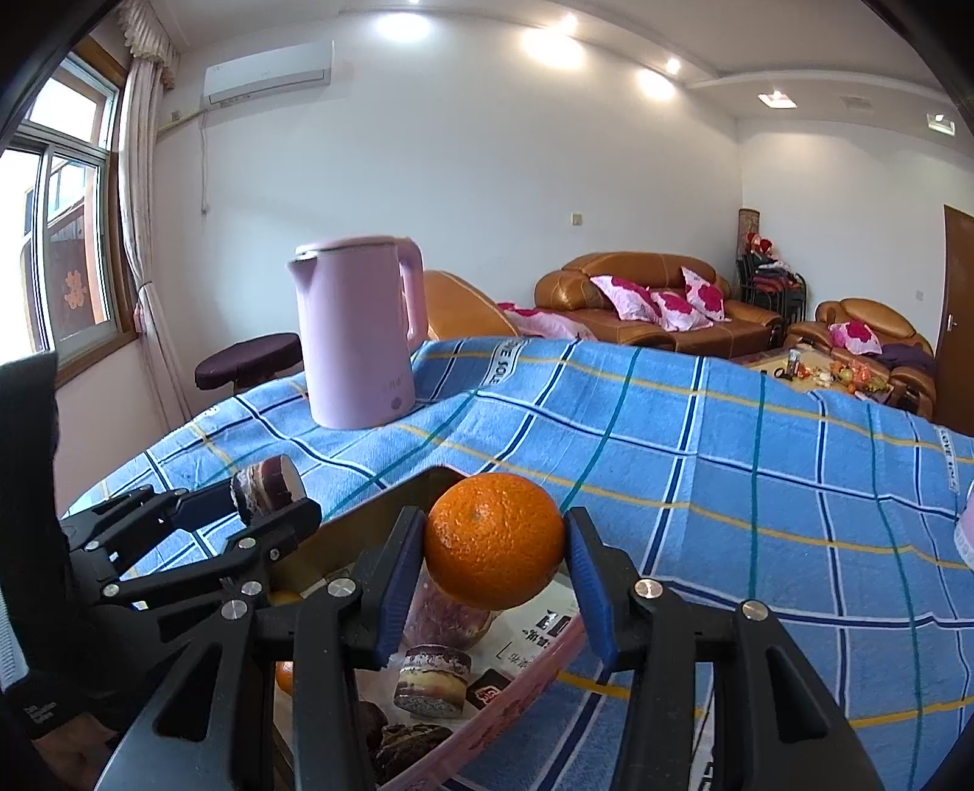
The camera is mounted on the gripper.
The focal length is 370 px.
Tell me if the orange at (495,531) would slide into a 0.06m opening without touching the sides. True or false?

true

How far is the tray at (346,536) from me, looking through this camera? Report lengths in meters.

0.223

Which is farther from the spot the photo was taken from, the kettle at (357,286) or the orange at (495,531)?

kettle

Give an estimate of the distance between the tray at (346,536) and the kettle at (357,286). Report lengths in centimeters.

25.7

